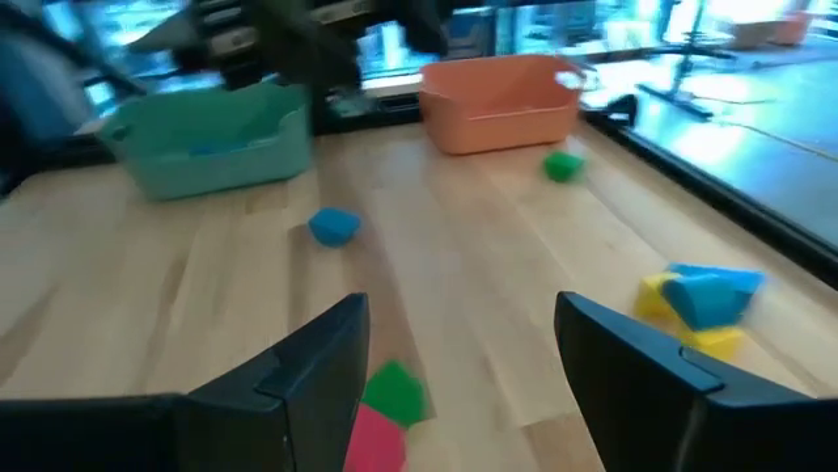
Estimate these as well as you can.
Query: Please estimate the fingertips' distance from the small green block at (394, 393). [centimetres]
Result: 15.4
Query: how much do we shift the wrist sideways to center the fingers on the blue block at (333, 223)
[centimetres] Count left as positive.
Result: +9.5
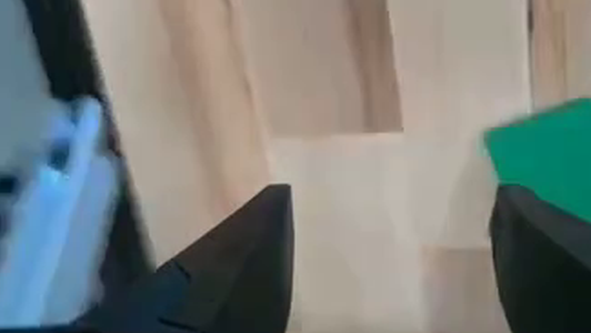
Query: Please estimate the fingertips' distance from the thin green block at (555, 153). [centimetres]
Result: 7.0
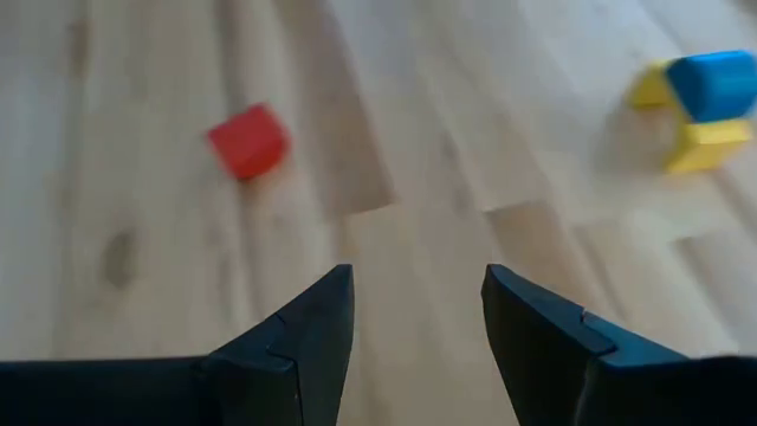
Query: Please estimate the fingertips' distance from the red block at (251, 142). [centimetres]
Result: 14.3
